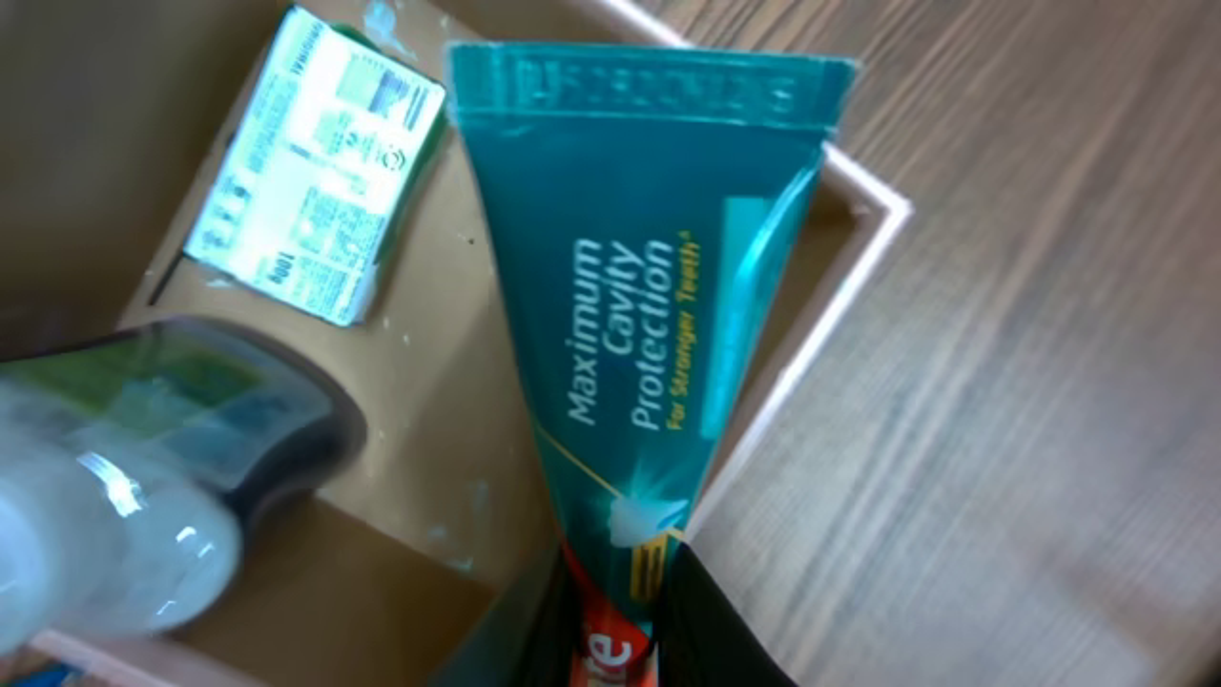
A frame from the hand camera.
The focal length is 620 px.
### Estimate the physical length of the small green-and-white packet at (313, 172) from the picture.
around 8.7 centimeters

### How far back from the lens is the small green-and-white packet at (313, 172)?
Looks like 19.8 centimeters.

